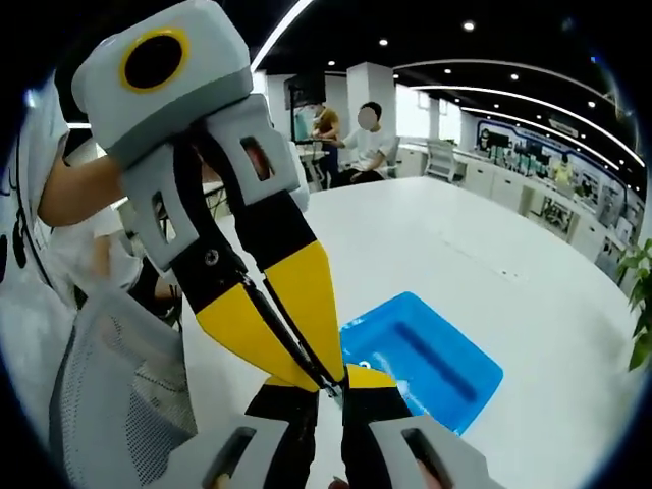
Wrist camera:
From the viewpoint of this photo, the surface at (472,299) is 31cm away.
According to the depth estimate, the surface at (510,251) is 42cm from the camera.
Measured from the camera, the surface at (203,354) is 25cm away.
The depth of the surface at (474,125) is 439cm.
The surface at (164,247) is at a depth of 6cm.
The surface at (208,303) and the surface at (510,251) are 63cm apart.
